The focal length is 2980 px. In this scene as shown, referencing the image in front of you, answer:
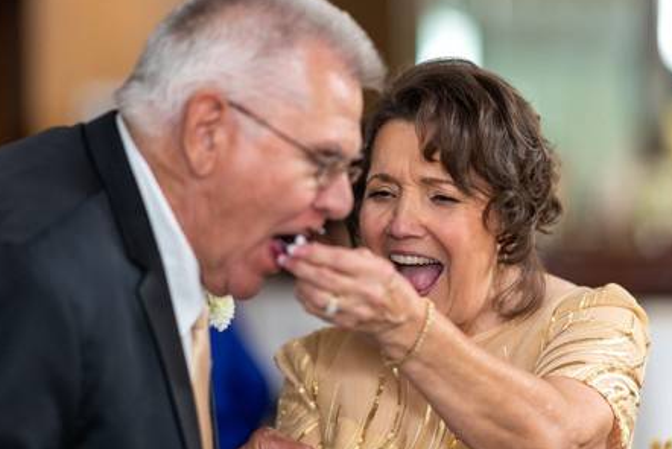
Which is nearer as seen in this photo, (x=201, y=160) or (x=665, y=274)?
(x=201, y=160)

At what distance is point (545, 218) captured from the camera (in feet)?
14.5

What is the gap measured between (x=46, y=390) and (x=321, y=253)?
1.44ft

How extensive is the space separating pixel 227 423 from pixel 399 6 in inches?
347

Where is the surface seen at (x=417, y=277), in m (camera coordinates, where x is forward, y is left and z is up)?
(4.33, -0.12, -0.08)

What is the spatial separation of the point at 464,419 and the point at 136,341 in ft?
2.06

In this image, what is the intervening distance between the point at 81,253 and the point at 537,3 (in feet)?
46.0

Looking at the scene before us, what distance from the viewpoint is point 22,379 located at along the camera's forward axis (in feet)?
9.26

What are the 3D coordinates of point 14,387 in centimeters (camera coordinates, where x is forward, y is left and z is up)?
(282, 30, -15)

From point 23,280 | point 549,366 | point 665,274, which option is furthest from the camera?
point 665,274

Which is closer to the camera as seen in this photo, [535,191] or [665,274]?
[535,191]

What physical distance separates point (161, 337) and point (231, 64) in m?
0.29

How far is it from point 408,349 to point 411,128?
0.92 m

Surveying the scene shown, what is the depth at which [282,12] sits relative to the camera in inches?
124

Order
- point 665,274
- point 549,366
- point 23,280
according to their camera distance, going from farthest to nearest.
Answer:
point 665,274 → point 549,366 → point 23,280

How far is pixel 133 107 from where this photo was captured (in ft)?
10.5

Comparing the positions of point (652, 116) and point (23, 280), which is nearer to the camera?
point (23, 280)

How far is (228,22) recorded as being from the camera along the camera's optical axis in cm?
311

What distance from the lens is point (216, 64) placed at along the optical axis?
3.10m

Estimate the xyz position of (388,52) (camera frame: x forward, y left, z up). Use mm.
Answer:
(18622, -328, 1075)

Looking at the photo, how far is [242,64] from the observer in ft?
10.1

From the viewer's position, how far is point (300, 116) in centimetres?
313

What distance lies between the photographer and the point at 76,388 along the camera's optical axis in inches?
114
